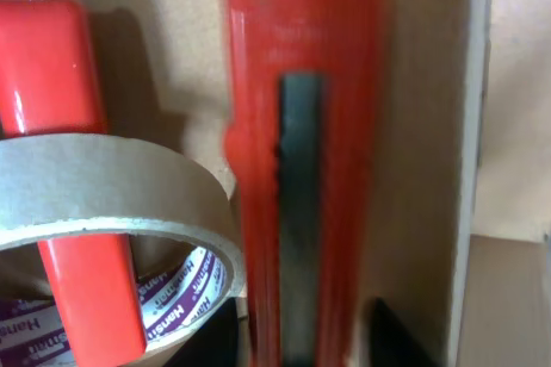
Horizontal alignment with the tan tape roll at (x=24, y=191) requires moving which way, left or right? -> Left.
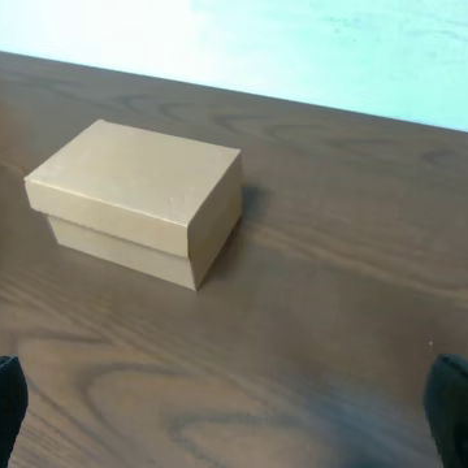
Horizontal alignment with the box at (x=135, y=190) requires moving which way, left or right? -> Left.
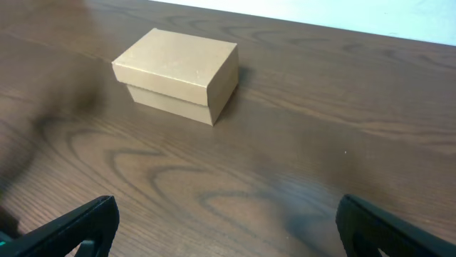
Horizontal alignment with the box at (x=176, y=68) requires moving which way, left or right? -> Left.
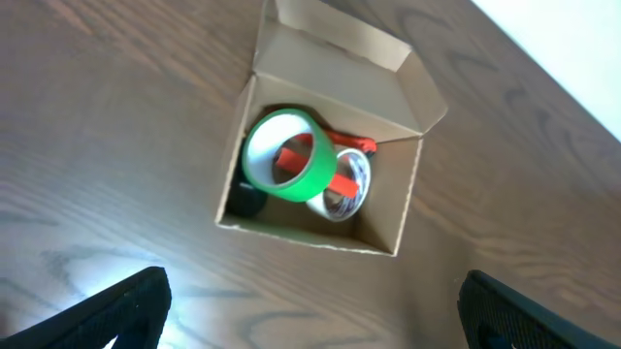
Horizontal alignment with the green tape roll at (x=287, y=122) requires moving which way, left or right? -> Left.
